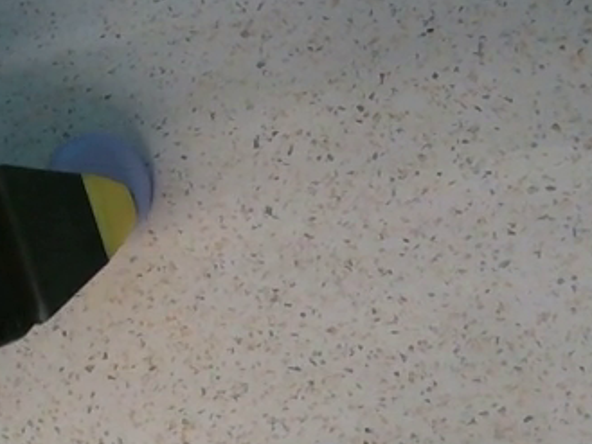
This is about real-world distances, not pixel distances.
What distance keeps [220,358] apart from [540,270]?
13.5 cm

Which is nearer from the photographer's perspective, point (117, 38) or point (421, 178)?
point (421, 178)

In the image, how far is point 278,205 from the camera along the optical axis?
1.012 feet

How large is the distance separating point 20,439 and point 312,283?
0.519 ft

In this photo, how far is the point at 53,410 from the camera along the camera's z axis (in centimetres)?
31.9

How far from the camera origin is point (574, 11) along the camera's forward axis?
0.959ft

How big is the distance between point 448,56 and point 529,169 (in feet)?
0.190

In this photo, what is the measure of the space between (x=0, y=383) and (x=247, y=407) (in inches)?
4.93

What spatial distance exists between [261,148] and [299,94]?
2.9cm

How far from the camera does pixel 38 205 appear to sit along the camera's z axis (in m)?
0.245

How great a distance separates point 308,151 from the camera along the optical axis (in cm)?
30.9

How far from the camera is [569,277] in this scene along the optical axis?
27.7 centimetres

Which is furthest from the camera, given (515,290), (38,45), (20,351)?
(38,45)

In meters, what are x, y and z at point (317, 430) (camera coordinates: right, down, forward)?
(0.008, 0.085, 0.289)

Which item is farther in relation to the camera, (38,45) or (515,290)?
(38,45)

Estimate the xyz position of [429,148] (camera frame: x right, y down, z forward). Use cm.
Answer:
(5.4, -3.0, 29.7)

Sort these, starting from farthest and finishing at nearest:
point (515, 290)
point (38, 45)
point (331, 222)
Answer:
point (38, 45)
point (331, 222)
point (515, 290)

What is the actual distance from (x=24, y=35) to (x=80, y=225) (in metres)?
0.150

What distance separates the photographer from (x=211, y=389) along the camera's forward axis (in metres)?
0.303

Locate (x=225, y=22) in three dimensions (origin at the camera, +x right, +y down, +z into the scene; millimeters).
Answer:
(-33, -93, 328)

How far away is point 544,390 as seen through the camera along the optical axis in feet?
0.895

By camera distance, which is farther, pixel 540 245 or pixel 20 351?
pixel 20 351

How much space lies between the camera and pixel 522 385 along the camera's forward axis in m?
0.275
